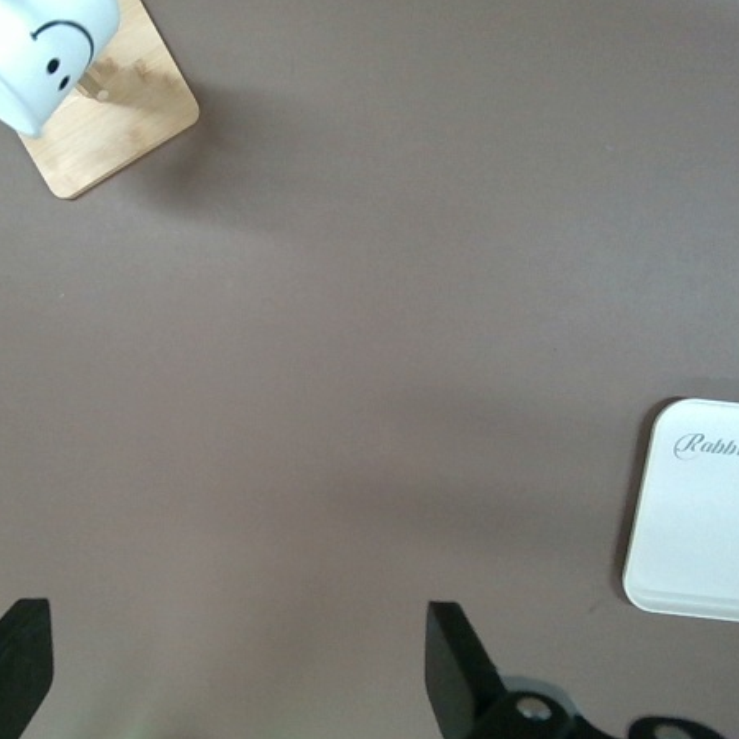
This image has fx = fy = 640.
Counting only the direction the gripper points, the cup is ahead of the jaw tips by 169 millimetres.
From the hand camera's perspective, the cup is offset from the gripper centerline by 219 millimetres up.
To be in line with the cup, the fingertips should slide 120 millimetres left.
